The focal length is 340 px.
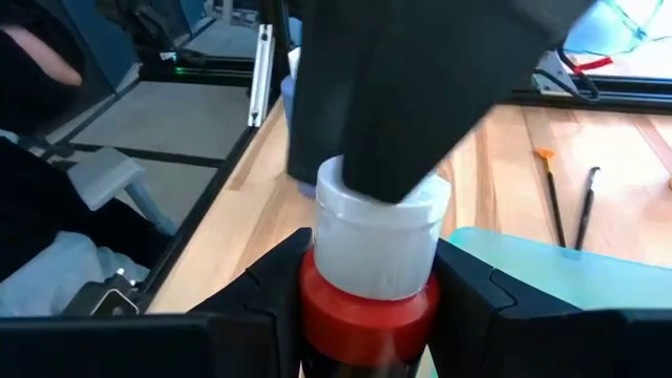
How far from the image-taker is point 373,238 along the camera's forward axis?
6.1 cm

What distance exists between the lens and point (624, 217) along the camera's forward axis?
353mm

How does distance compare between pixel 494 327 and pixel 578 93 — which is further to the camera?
pixel 578 93

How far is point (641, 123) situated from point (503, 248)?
1.246 ft

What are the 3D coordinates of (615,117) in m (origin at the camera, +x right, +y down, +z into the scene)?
(0.396, -0.097, 0.477)

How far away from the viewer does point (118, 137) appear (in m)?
1.99

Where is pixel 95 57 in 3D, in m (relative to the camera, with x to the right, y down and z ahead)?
(-1.516, -0.818, 2.148)

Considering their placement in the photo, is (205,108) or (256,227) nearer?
(256,227)

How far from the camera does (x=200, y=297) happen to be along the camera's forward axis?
31.6cm

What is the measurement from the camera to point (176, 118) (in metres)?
2.11

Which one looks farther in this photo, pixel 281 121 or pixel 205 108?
pixel 205 108

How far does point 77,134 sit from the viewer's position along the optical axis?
6.661 ft

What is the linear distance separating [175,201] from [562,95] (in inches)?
60.43

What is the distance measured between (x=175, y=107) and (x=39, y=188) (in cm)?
179.2

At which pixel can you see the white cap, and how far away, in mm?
(376,244), 61 mm

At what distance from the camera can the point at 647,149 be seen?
0.42 metres

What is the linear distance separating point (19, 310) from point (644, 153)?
824 millimetres

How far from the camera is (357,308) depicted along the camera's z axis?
6.7 centimetres
